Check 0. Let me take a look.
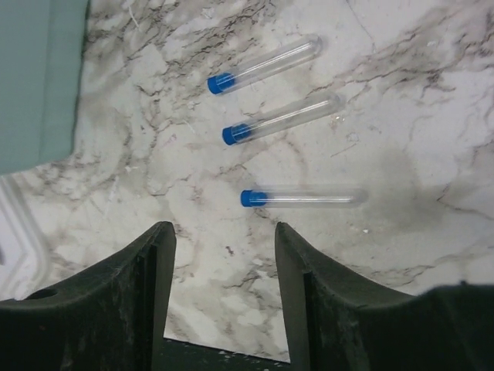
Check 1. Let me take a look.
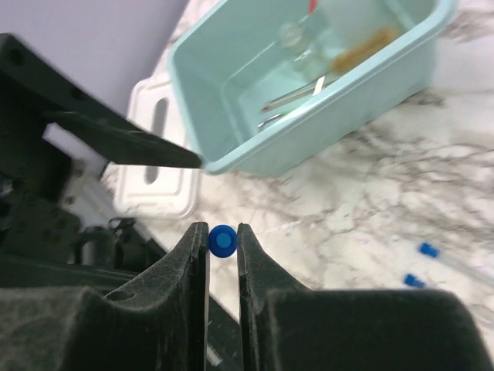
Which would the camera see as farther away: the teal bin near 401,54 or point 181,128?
I'd go with point 181,128.
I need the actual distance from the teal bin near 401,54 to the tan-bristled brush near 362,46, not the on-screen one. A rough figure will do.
approx 169 mm
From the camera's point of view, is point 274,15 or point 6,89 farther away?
That's point 274,15.
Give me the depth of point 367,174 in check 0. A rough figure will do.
About 207 mm.
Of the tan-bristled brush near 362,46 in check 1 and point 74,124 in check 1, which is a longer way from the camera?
That would be the tan-bristled brush near 362,46 in check 1.
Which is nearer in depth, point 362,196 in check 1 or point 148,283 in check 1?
Point 148,283 in check 1 is closest.
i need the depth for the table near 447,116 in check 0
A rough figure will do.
Looks like 181 mm.
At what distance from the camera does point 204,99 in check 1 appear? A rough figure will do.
About 469 mm.
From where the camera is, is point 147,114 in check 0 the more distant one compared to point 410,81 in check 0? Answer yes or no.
yes
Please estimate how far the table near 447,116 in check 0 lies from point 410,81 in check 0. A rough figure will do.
About 27 mm apart.
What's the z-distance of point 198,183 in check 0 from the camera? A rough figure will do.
Somewhere near 278 mm.
